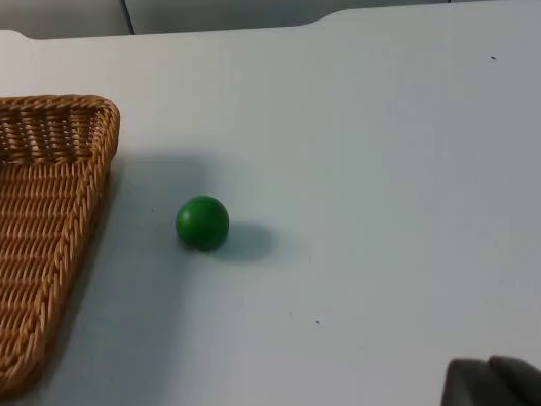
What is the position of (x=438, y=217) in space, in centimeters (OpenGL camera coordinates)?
(13.9, -1.3, -52.4)

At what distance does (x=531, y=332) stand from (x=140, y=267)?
0.303m

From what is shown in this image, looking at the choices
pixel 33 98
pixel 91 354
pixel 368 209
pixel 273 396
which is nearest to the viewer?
pixel 273 396

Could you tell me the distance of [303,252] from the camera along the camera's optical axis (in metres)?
0.513

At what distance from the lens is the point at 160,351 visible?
0.461 meters

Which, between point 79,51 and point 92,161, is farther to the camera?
point 79,51

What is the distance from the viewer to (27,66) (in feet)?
2.455

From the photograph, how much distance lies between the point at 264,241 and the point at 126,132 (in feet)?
0.700

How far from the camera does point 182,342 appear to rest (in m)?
0.464

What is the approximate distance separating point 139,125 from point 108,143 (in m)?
0.105

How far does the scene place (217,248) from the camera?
0.523 m

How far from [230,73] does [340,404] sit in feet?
1.325

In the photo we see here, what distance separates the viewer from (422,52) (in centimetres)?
68.5

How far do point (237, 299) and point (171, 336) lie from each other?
0.191ft

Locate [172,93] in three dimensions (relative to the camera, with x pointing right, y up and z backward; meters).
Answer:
(-0.106, 0.118, -0.682)

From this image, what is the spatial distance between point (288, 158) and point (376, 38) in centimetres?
20.9

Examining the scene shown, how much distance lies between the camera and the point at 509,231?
19.97 inches

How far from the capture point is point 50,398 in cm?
44.2

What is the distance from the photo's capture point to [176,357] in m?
0.456

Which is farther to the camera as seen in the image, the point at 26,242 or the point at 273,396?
the point at 26,242

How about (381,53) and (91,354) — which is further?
(381,53)

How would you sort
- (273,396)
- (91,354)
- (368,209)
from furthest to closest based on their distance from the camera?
(368,209)
(91,354)
(273,396)

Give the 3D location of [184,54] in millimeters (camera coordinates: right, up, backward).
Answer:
(-100, 171, -732)
